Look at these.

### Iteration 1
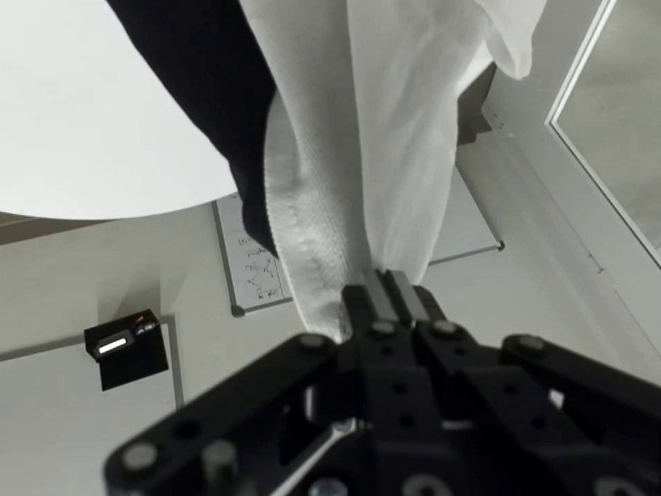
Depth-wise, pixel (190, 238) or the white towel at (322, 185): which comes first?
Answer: the white towel at (322, 185)
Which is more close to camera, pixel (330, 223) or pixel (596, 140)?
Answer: pixel (330, 223)
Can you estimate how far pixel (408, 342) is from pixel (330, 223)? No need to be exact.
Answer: around 7 centimeters
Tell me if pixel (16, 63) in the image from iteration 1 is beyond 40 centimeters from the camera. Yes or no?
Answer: yes
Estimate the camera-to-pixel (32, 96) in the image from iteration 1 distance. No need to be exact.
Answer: around 66 centimeters

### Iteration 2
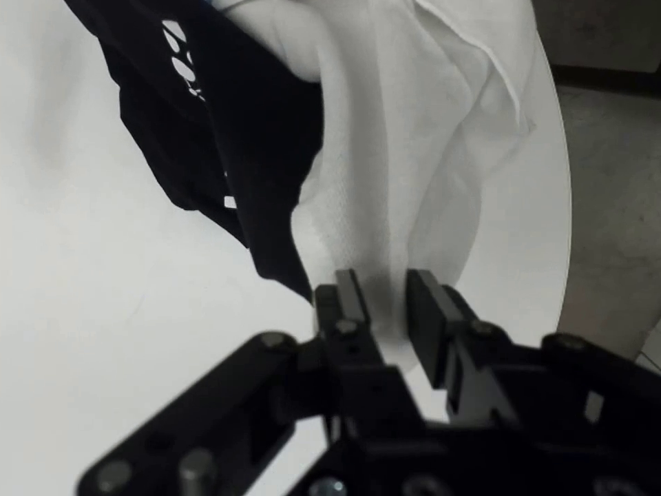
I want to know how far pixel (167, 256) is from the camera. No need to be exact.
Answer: around 46 centimeters

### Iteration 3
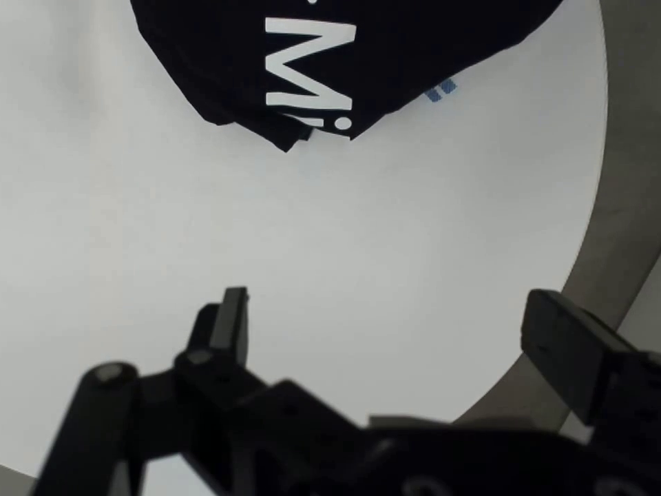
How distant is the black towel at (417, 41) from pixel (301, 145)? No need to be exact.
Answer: around 14 centimeters
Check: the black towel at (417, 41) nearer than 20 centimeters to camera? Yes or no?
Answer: no
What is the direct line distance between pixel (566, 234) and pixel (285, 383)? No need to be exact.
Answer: around 45 centimeters
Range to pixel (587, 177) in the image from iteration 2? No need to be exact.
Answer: around 120 centimeters
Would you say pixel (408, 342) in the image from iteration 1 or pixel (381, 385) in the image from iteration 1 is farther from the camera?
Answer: pixel (408, 342) in the image from iteration 1
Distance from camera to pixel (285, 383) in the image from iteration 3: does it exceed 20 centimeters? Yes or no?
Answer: no
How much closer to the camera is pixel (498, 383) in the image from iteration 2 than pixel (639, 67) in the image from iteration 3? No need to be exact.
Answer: 105 centimeters
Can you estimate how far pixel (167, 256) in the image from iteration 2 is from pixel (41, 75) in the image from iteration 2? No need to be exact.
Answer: around 19 centimeters
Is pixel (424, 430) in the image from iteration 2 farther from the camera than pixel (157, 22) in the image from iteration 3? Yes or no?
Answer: no
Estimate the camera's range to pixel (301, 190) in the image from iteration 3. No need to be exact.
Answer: around 48 centimeters
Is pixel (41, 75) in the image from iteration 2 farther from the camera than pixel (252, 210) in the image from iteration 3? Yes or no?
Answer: no
